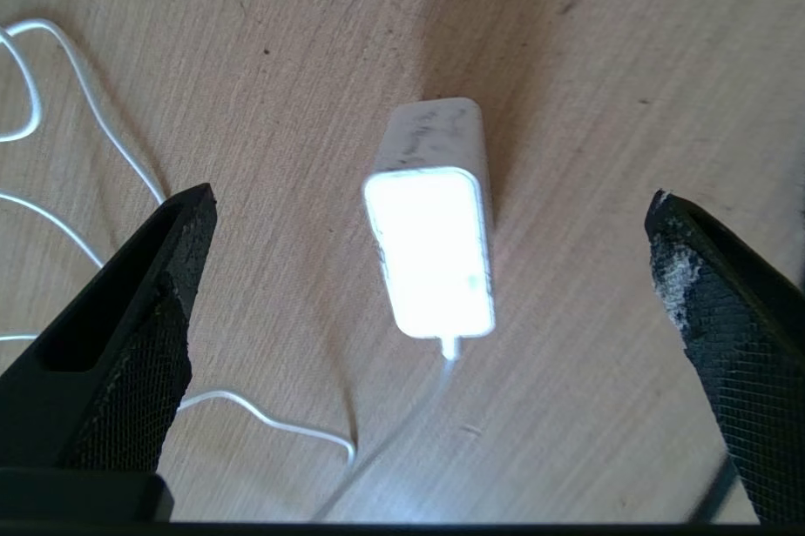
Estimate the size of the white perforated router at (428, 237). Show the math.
Actual size ≈ 7.3 cm
Edges: (419, 102), (436, 337)
Apparent size = √((436 - 419)² + (337 - 102)²) = 236 px
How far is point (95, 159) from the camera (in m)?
0.230
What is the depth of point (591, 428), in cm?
21.2
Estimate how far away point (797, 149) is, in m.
0.173
